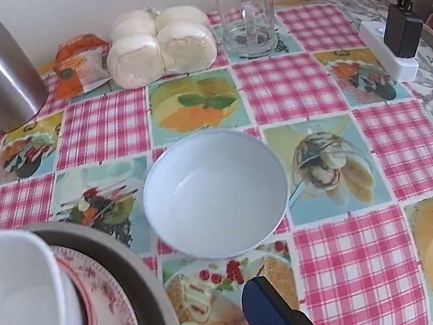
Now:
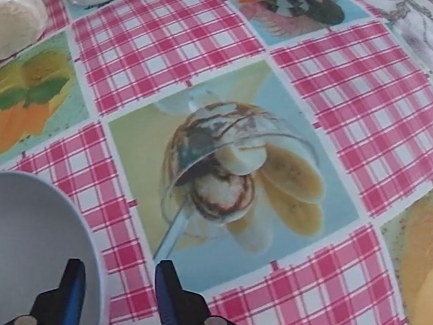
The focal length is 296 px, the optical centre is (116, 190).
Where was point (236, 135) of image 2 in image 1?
[331, 149]
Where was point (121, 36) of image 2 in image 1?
[268, 82]
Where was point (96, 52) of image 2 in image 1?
[253, 88]
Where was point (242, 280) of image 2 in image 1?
[333, 218]
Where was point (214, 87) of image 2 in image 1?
[321, 123]
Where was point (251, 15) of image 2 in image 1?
[343, 87]
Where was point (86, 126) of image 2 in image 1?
[249, 128]
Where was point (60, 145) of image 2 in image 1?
hidden
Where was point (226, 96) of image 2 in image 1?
[327, 129]
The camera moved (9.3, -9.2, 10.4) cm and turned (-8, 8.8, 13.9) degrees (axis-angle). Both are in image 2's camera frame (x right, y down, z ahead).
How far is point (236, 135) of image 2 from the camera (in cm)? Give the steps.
In image 1: (331, 149)
Lens distortion: too large to triangulate
Depth ≈ 15.5 cm
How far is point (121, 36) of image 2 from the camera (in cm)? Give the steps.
In image 1: (268, 82)
Lens distortion: too large to triangulate
Depth ≈ 20.6 cm
